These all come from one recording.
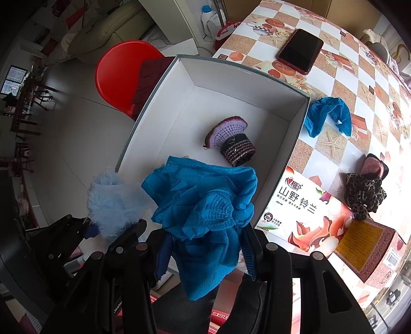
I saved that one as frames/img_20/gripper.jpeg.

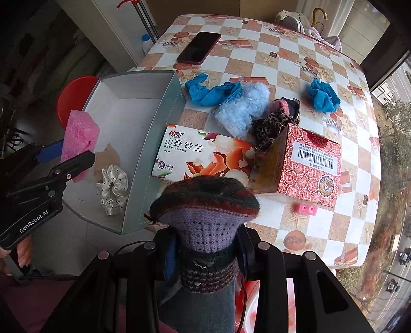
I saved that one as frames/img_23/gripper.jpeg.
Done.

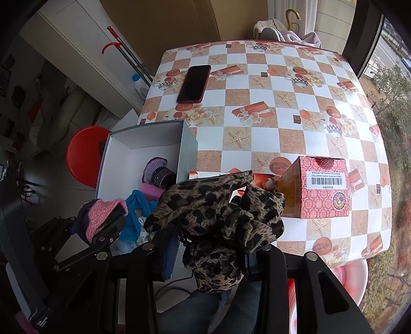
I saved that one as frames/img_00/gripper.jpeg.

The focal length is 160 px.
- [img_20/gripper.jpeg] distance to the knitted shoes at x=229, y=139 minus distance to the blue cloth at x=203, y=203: 13 centimeters
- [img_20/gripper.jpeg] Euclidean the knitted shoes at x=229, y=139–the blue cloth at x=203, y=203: 15 centimeters
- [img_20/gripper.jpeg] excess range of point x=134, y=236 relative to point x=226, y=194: 4 centimeters
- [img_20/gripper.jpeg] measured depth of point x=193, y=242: 9 centimeters
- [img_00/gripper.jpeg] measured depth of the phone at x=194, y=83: 41 centimeters
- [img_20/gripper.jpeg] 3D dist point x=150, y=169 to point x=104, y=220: 18 centimeters
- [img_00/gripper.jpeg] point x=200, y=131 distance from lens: 38 centimeters
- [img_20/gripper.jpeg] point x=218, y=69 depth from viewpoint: 20 centimeters
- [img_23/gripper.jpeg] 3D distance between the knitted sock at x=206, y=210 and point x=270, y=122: 24 centimeters
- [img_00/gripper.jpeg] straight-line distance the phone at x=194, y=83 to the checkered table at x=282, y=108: 26 centimeters
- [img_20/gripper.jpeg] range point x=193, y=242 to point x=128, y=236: 7 centimeters
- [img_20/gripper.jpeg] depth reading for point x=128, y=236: 13 centimeters
